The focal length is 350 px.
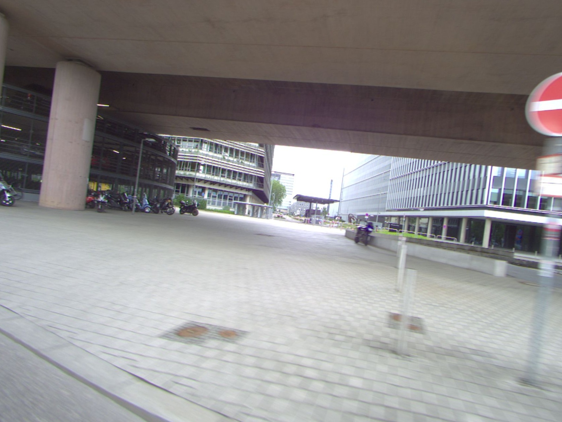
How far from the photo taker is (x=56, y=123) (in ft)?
60.0

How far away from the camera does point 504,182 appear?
49572mm

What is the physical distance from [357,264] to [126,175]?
76.6 ft

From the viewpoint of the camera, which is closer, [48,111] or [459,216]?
[48,111]

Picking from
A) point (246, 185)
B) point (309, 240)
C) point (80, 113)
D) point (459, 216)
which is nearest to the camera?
point (309, 240)

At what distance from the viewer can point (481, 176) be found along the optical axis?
5340 centimetres

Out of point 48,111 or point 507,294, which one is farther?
point 48,111

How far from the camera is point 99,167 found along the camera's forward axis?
83.9 ft

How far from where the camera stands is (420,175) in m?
75.8

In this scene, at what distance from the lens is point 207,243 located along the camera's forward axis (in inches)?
427

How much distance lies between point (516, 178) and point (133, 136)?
50.6 metres

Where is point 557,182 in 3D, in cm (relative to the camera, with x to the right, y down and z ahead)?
(264, -26, 316)

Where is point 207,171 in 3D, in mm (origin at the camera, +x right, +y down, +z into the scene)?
(-14505, -7532, 70077)

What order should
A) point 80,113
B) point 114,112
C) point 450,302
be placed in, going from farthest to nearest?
point 114,112, point 80,113, point 450,302

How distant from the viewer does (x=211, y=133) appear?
32386 millimetres

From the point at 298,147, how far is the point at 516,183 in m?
37.0

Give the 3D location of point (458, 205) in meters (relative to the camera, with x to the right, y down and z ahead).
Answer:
(30.73, -0.92, 58.08)

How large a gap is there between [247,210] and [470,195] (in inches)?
1736

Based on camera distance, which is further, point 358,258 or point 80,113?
point 80,113

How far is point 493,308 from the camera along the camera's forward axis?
6.08m

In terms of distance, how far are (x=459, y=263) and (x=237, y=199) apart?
216 feet

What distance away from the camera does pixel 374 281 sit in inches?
296

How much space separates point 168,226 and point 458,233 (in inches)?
2443
